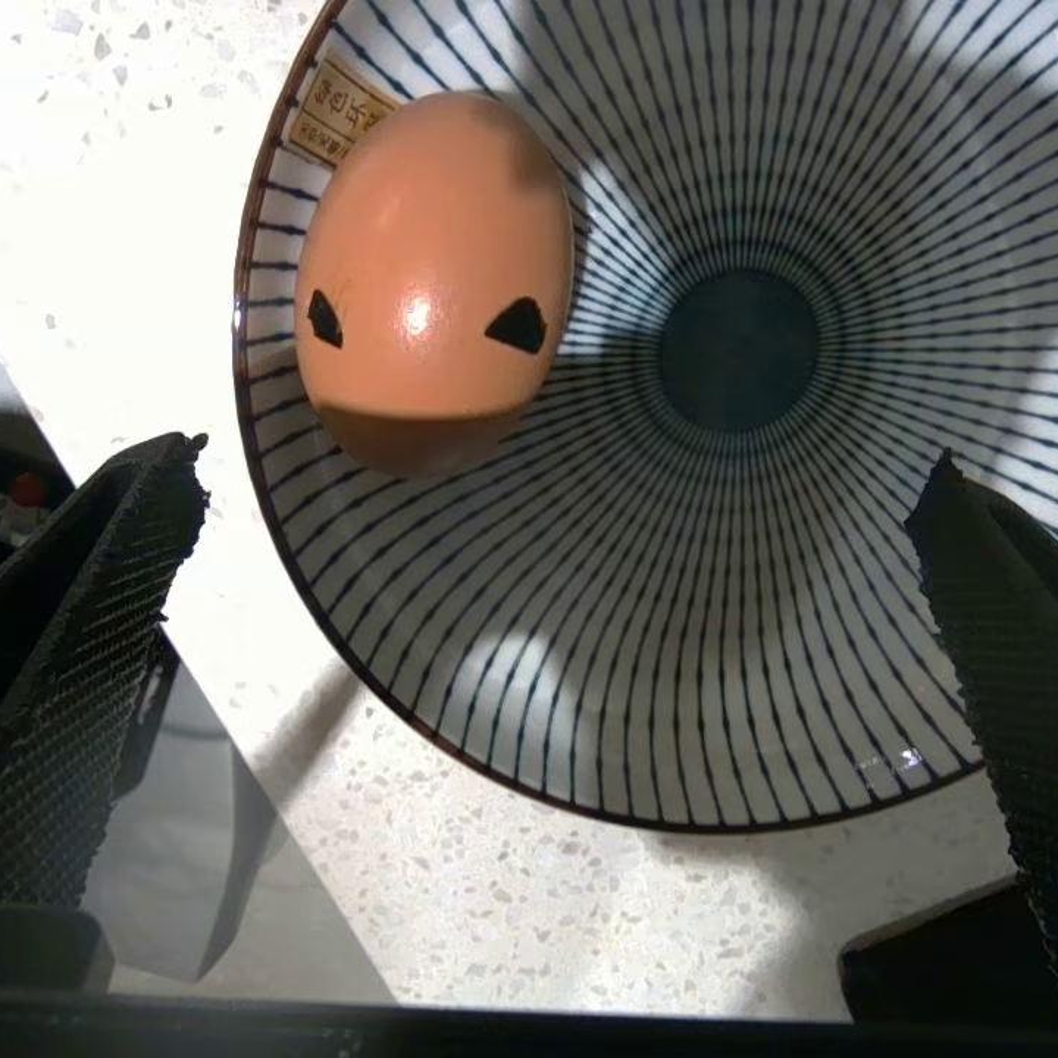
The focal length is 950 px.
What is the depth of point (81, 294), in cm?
17.7
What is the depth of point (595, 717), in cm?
19.5
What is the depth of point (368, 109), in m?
0.152
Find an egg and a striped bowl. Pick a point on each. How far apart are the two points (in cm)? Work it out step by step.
Egg: at (440, 232), depth: about 13.3 cm
Striped bowl: at (955, 210), depth: about 17.0 cm
Offset across the image: about 9.3 cm
Depth offset = 17.0 - 13.3 = 3.7 cm
Straight-line distance = sqrt(offset across the image^2 + depth offset^2) = sqrt(9.3^2 + 3.7^2) = 10.0 cm
